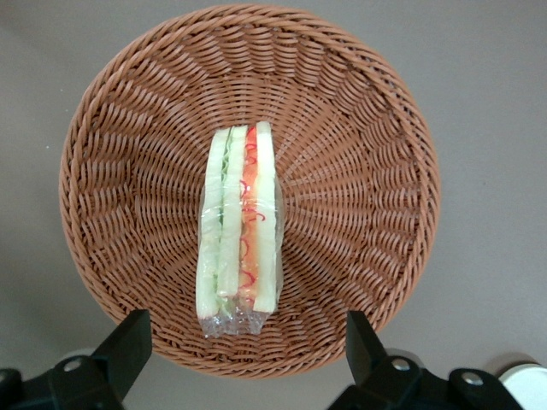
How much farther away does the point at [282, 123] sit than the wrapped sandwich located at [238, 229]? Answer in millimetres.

Approximately 72 millimetres

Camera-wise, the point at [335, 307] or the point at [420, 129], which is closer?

The point at [420, 129]

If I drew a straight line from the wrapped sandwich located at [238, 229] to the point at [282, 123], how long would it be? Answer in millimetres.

Approximately 116 millimetres

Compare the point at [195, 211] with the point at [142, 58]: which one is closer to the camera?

The point at [142, 58]

